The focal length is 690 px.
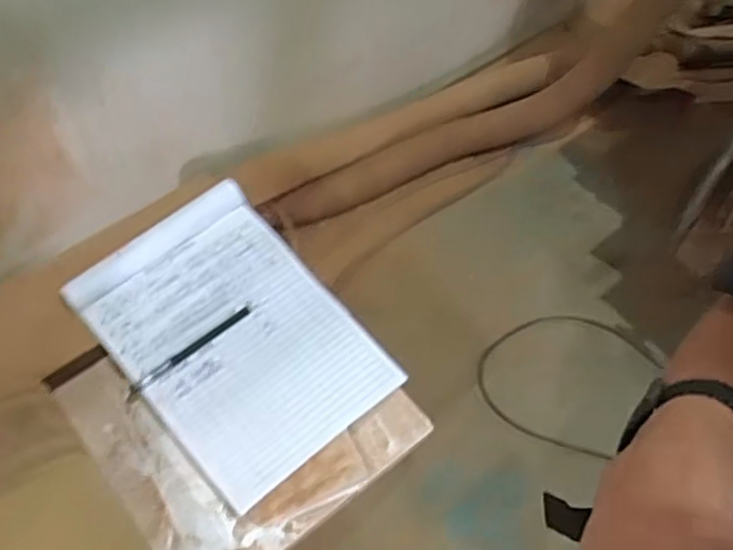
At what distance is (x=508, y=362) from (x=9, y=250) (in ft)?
3.832

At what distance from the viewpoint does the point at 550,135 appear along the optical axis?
212.3 cm

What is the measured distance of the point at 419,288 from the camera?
5.821 ft

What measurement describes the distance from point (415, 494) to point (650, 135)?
1276 millimetres

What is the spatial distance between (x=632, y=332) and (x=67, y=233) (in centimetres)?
140.5

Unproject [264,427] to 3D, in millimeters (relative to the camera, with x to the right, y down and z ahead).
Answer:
(-98, 146, 659)

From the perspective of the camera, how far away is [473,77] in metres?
2.152

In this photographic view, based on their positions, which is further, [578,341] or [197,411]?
[578,341]

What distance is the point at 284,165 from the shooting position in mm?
1755

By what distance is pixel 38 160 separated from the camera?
1.486m

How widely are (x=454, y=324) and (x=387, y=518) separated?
0.521 m

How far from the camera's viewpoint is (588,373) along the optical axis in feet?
5.561

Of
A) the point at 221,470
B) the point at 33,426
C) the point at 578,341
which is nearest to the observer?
the point at 33,426

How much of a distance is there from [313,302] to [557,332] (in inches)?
46.60

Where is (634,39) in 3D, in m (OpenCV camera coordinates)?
(0.799, -0.702, 2.054)

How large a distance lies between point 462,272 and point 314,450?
4.025ft

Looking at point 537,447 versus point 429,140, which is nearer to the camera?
point 537,447

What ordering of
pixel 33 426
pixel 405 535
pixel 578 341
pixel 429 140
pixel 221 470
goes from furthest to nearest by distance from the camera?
1. pixel 429 140
2. pixel 578 341
3. pixel 405 535
4. pixel 221 470
5. pixel 33 426

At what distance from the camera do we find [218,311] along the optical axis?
71.6cm

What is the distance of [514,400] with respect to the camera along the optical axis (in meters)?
1.644

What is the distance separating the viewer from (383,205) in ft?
6.329

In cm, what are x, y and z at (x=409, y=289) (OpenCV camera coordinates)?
(11.0, 3.7, 176.9)

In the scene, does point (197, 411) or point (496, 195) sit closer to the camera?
point (197, 411)
